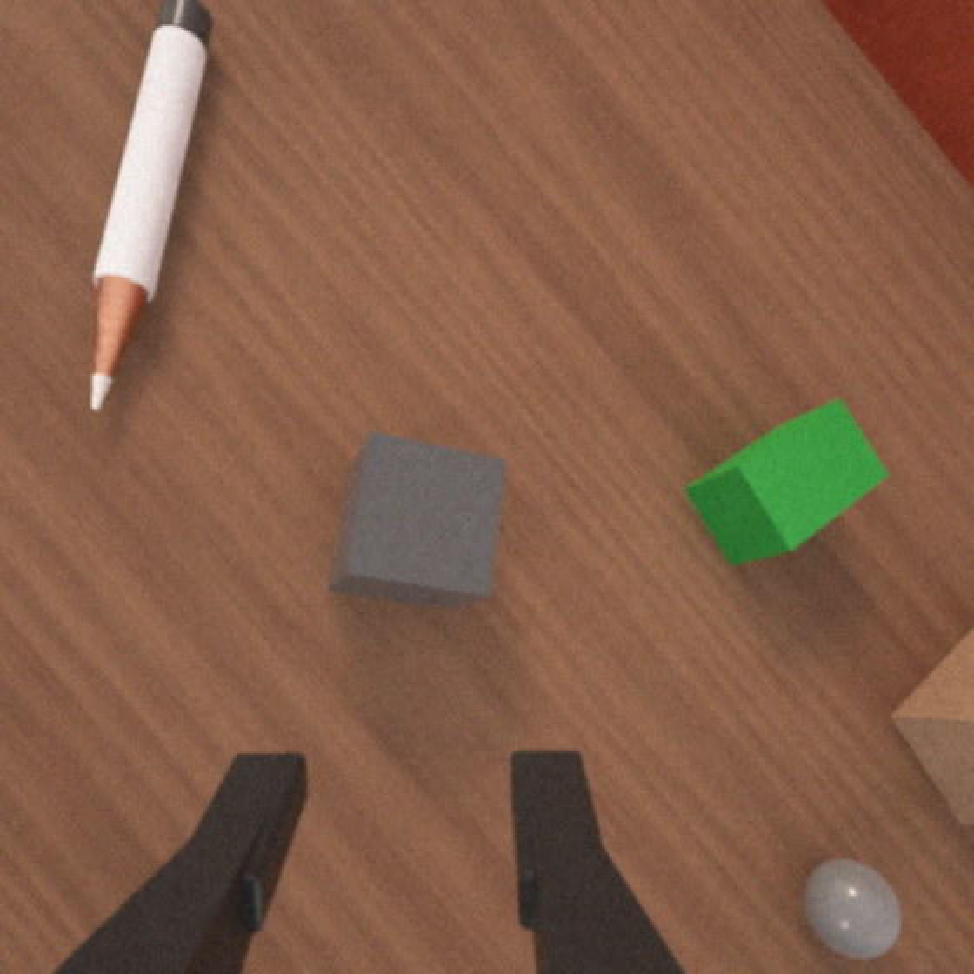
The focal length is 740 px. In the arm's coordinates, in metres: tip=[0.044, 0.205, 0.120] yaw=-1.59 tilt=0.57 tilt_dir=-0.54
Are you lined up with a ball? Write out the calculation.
Ball: at (853, 908)
Going straight down, the gripper lands at: (322, 730)
Gap right in the image: about 0.158 m
Gap up in the image: about -0.054 m
Image right, in the arm's axes = (cos(yaw), sin(yaw)) = (cos(-1.59), sin(-1.59)) = (-0.019, -1.000)
Image up, in the arm's axes = (-sin(yaw), cos(yaw)) = (1.000, -0.019)
Move = gap right * image right + gap up * image up = 0.158 * (-0.019, -1.000) + (-0.054) * (1.000, -0.019) = (-0.057, -0.157) m
Target = tip + move = (0.044, 0.205) + (-0.057, -0.157) = (-0.013, 0.048) m
Distance to move = sqrt((-0.057)^2 + (-0.157)^2) = 0.167 m
Lined up (within 0.02 m)? 0.167 >= 0.02, so no
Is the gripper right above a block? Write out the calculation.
Block: at (418, 524)
Going straight down, the gripper lands at: (322, 730)
Gap right in the image: about 0.018 m
Gap up in the image: about 0.053 m
Image right, in the arm's axes = (cos(yaw), sin(yaw)) = (cos(-1.59), sin(-1.59)) = (-0.019, -1.000)
Image up, in the arm's axes = (-sin(yaw), cos(yaw)) = (1.000, -0.019)
Move = gap right * image right + gap up * image up = 0.018 * (-0.019, -1.000) + 0.053 * (1.000, -0.019) = (0.053, -0.019) m
Target = tip + move = (0.044, 0.205) + (0.053, -0.019) = (0.097, 0.186) m
Distance to move = sqrt(0.053^2 + (-0.019)^2) = 0.056 m
Lined up (within 0.02 m)? 0.056 >= 0.02, so no
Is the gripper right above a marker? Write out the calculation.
Marker: at (148, 183)
Going straight down, the gripper lands at: (322, 730)
Gap right in the image: about -0.060 m
Gap up in the image: about 0.157 m
Image right, in the arm's axes = (cos(yaw), sin(yaw)) = (cos(-1.59), sin(-1.59)) = (-0.019, -1.000)
Image up, in the arm's axes = (-sin(yaw), cos(yaw)) = (1.000, -0.019)
Move = gap right * image right + gap up * image up = -0.060 * (-0.019, -1.000) + 0.157 * (1.000, -0.019) = (0.158, 0.057) m
Target = tip + move = (0.044, 0.205) + (0.158, 0.057) = (0.202, 0.262) m
Distance to move = sqrt(0.158^2 + 0.057^2) = 0.168 m
Lined up (within 0.02 m)? 0.168 >= 0.02, so no
